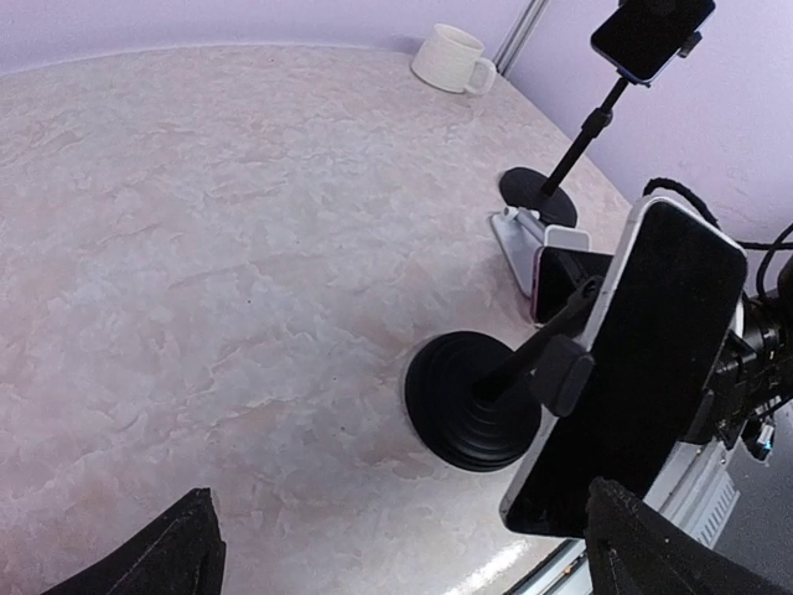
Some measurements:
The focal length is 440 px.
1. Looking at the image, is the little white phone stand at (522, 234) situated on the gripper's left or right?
Easy: right.
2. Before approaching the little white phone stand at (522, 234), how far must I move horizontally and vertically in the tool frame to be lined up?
The in-plane displacement from the gripper axis to the little white phone stand at (522, 234) amounts to 135 millimeters to the right and 52 millimeters down.
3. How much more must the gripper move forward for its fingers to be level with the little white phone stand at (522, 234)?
The little white phone stand at (522, 234) is 377 millimeters ahead.
